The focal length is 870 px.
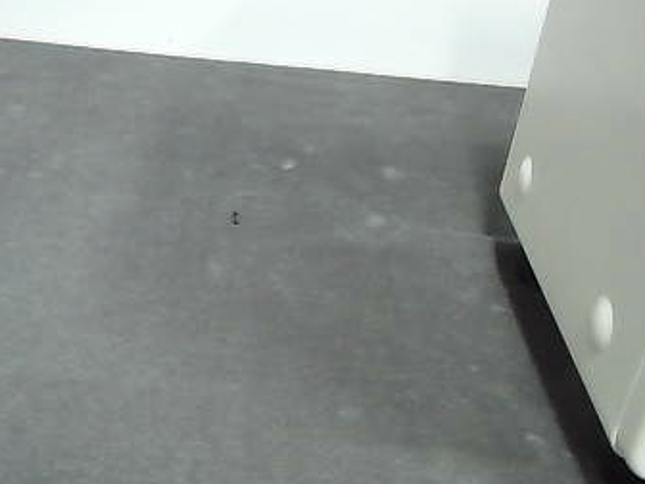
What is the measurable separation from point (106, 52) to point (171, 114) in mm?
136

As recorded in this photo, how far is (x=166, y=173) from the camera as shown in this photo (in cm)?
49.7

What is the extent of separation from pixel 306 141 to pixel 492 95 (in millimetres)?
192

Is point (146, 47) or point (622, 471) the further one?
point (146, 47)

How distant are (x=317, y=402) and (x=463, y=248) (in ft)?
0.52

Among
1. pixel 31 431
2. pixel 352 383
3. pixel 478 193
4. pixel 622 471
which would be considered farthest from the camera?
pixel 478 193

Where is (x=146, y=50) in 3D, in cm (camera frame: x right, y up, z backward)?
(-13.7, 14.8, -68.6)

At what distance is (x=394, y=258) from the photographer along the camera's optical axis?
438mm

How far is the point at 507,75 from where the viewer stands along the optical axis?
0.71 m

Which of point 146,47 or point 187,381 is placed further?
point 146,47

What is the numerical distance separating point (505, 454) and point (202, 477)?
11.0 cm

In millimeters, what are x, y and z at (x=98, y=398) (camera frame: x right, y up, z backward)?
(-83, -58, -314)

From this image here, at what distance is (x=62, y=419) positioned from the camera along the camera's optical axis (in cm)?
30.1

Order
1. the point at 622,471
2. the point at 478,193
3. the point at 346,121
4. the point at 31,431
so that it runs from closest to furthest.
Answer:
the point at 31,431 < the point at 622,471 < the point at 478,193 < the point at 346,121

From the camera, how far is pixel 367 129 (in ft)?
1.95

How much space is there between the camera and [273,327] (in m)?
0.37

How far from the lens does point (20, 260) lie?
1.292ft

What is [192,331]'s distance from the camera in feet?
1.18

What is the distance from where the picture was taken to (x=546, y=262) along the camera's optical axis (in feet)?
1.20

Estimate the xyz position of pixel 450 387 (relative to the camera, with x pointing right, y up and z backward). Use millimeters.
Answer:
(51, -58, -347)

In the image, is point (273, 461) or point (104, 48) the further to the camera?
point (104, 48)

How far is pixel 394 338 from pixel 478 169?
206mm

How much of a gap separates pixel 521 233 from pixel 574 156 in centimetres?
6.3
